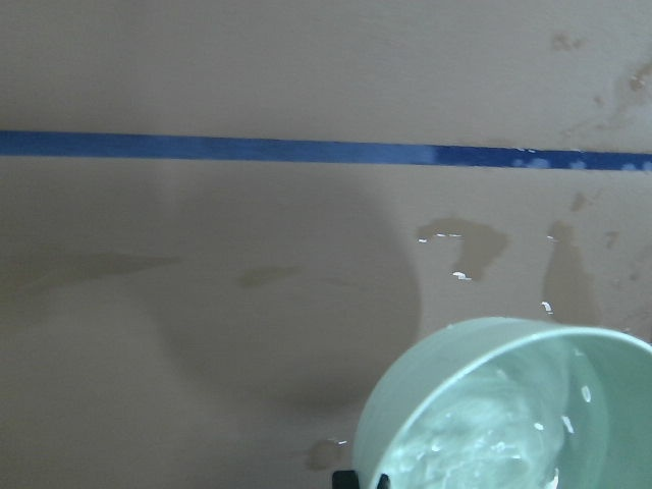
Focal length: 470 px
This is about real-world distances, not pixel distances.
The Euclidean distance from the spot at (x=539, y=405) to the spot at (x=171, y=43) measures twenty-one centimetres.
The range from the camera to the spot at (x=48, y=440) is twenty centimetres.
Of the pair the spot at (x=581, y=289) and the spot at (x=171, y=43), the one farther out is the spot at (x=581, y=289).
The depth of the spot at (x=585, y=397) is twenty centimetres.
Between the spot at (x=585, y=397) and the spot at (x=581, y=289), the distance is nine centimetres.
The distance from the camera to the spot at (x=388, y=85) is twenty-two centimetres.
